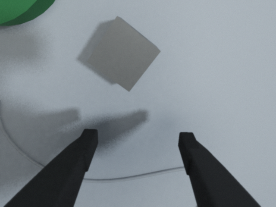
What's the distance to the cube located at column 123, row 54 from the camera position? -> 12.3 cm
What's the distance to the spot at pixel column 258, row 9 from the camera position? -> 14.4 cm
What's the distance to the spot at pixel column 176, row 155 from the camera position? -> 18.9 cm
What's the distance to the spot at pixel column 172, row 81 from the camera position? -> 16.3 cm
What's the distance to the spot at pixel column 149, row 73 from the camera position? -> 16.1 cm
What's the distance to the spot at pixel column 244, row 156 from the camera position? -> 19.0 cm
